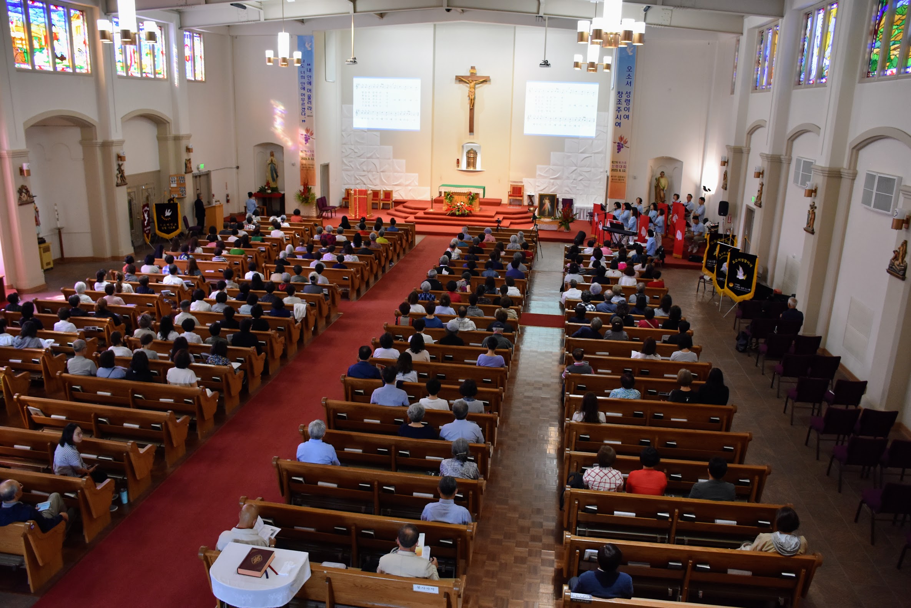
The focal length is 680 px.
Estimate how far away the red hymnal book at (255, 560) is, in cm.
419.5
